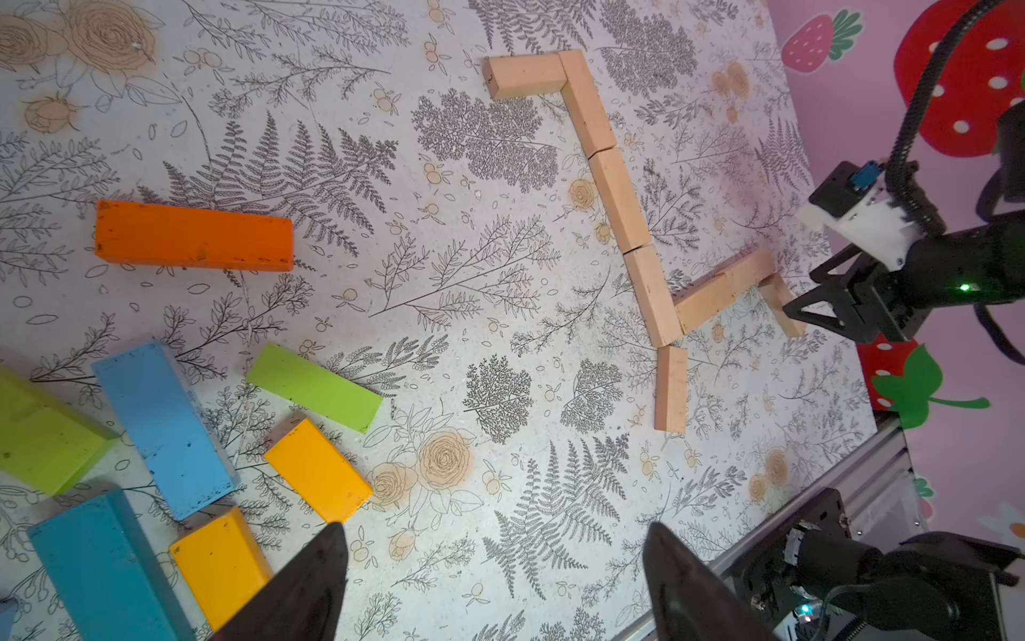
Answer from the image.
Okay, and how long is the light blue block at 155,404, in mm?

86 millimeters

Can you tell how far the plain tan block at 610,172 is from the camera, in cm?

33.1 centimeters

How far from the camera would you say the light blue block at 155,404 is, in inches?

7.4 inches

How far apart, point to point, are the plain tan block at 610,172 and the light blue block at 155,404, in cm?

36.2 centimeters

